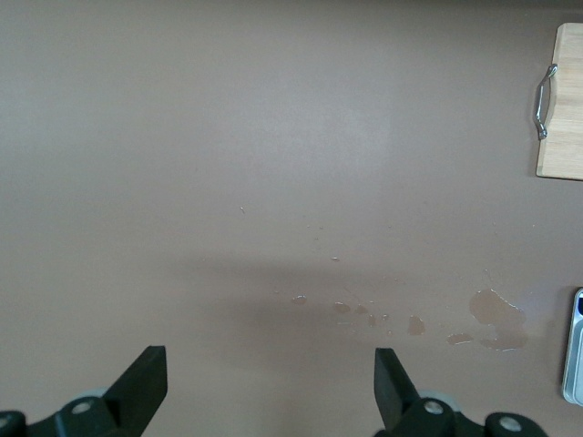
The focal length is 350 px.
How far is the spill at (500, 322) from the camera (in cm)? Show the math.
Real size ≈ 11.3 cm
Edges: (489, 289), (509, 349)
Size in the image = √((509 − 489)² + (349 − 289)²) = 63 px
Depth = focal length × real size ÷ size in the image = 350 × 11.3 ÷ 63 = 62.8 cm
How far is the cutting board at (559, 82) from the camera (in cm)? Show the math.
Real size ≈ 23.4 cm
Edges: (559, 27), (559, 177)
Size in the image = 177 − 27 = 150 px
Depth = focal length × real size ÷ size in the image = 350 × 23.4 ÷ 150 = 54.6 cm
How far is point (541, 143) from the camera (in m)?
0.57
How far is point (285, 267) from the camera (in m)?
0.61
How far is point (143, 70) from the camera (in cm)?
58.8
